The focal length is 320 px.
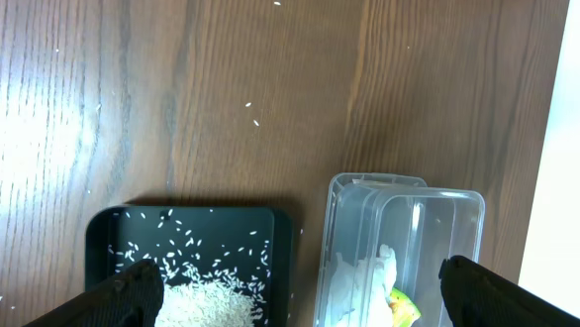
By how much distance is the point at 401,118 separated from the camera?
41.1cm

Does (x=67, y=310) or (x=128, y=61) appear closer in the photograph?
(x=67, y=310)

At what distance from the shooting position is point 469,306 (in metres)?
0.074

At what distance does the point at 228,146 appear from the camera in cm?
34.8

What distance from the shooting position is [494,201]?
1.570 feet

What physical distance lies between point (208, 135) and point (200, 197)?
6.7 cm

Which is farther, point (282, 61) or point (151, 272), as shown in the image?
point (282, 61)

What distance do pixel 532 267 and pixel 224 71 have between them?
1.781 feet

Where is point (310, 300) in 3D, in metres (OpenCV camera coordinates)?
(0.025, 0.170, 0.398)

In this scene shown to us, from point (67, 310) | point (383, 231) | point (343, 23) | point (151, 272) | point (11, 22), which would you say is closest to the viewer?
point (67, 310)

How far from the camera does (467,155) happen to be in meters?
0.453

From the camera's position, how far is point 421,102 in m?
0.419

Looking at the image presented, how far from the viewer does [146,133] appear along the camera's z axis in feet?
1.058

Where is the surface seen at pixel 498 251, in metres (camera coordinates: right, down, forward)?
(0.327, 0.137, 0.491)

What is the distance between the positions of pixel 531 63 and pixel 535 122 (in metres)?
0.090

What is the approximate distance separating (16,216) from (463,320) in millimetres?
364

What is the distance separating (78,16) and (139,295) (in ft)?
1.009

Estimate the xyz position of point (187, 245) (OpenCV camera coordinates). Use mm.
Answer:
(-108, 86, 343)

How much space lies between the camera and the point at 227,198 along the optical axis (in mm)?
354

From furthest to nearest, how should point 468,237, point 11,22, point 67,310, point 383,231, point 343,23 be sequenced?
point 383,231 → point 343,23 → point 468,237 → point 11,22 → point 67,310

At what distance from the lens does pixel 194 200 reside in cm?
34.4

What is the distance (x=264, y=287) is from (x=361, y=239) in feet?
0.442

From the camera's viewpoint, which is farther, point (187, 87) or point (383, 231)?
point (383, 231)
